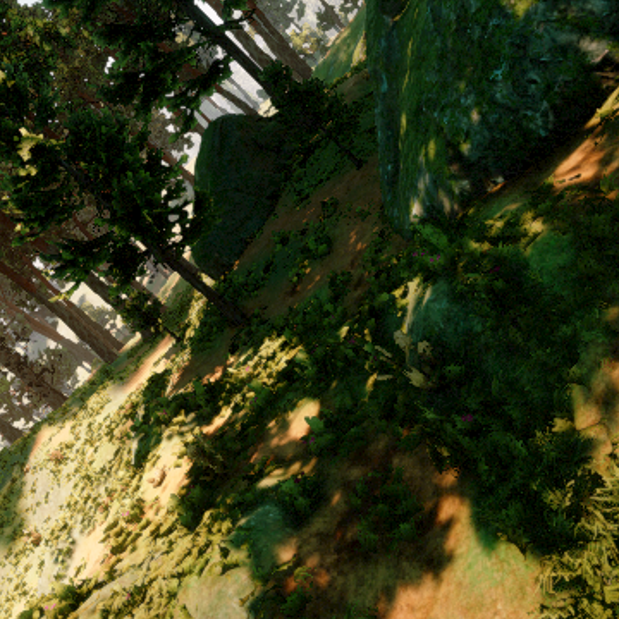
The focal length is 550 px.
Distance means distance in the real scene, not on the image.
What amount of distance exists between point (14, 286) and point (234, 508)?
47.4 meters

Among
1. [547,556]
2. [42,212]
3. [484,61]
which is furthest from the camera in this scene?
[42,212]

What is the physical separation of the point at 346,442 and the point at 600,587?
156 inches

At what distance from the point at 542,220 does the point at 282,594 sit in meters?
4.70

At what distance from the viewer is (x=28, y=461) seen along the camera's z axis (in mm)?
24823

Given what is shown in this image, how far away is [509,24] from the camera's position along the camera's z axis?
22.4 feet

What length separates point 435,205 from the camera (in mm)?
8629

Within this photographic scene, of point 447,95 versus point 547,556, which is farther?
point 447,95

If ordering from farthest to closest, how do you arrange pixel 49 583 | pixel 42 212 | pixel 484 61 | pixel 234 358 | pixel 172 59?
pixel 49 583, pixel 172 59, pixel 234 358, pixel 42 212, pixel 484 61

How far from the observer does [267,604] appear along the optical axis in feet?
19.9

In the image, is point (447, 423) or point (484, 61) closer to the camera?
point (447, 423)

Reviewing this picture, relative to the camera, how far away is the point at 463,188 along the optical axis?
7.90 meters

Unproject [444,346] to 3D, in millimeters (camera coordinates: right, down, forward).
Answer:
(1472, 373, 6435)

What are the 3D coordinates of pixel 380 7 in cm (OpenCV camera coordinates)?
(152, -655, 1144)

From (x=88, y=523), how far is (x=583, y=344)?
17.2 m

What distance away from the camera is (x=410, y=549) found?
5.43 meters

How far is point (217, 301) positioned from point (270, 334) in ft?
7.71

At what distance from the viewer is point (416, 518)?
5622 millimetres

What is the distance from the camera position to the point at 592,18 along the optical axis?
6257mm

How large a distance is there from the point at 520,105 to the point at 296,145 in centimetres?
781

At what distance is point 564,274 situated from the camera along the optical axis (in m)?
5.34

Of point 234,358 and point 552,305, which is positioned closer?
point 552,305

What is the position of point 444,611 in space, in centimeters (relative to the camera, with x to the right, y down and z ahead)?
(101, 231, 471)
